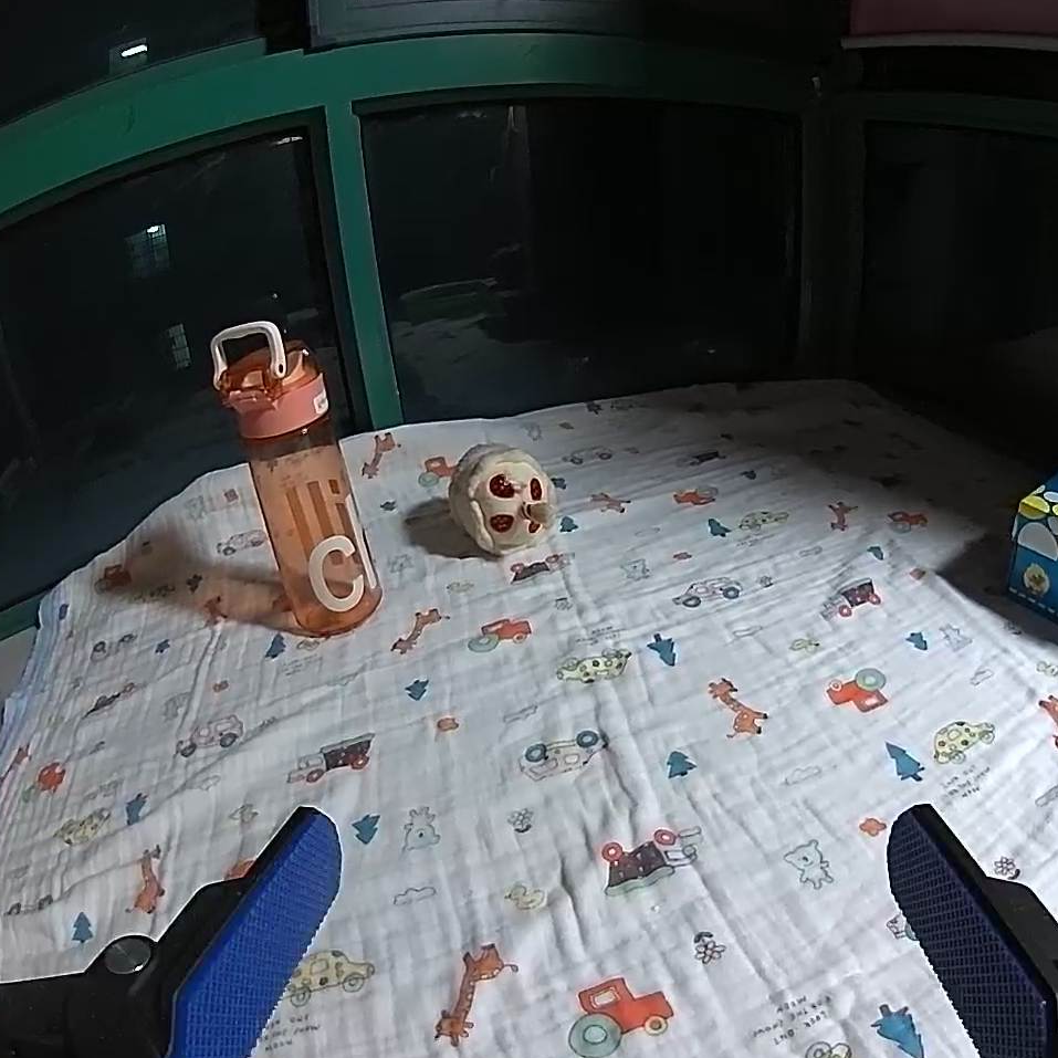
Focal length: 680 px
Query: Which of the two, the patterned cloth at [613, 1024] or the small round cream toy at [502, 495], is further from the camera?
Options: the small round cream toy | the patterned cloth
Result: the small round cream toy
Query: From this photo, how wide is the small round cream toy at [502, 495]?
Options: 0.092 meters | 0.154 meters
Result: 0.092 meters
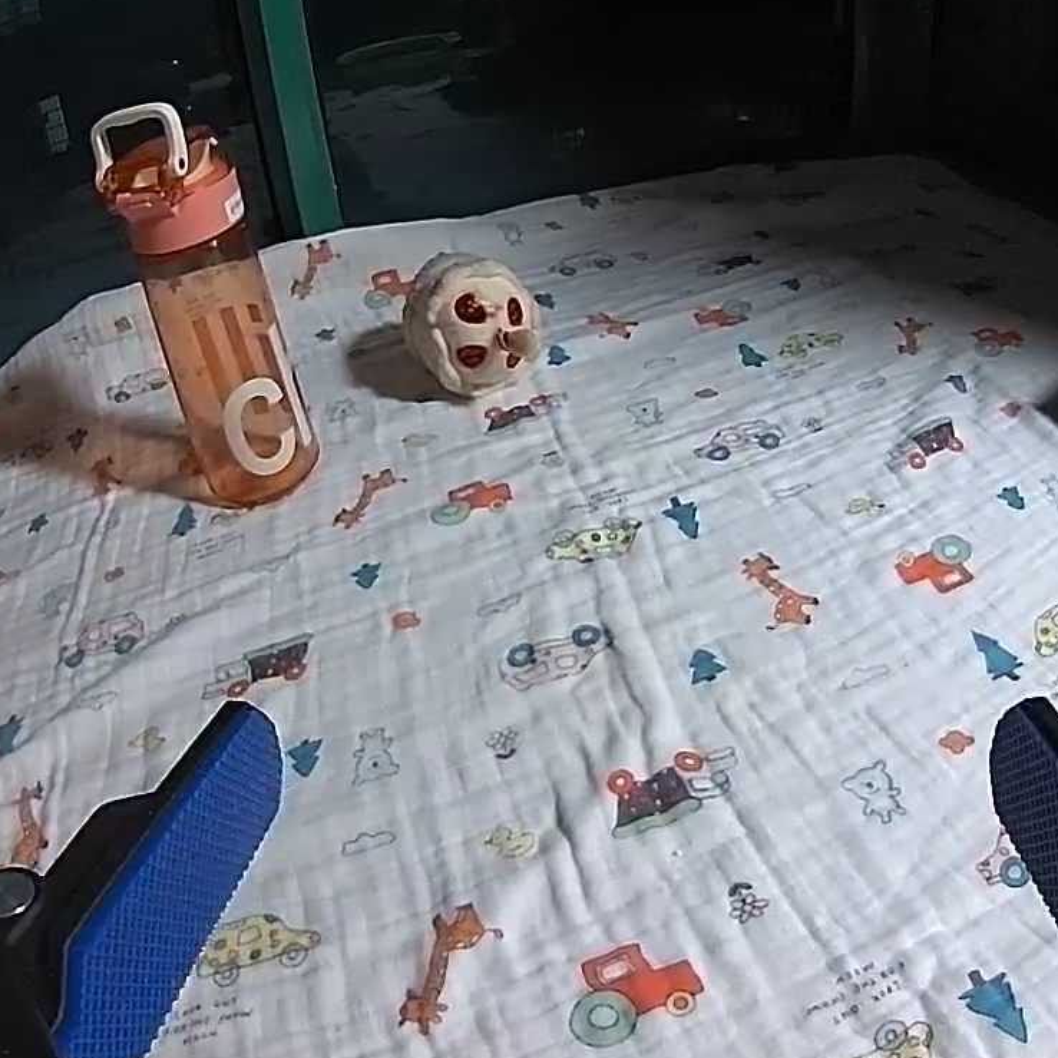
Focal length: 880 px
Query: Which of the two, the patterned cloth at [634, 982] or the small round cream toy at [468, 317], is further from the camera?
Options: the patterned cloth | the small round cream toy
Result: the small round cream toy
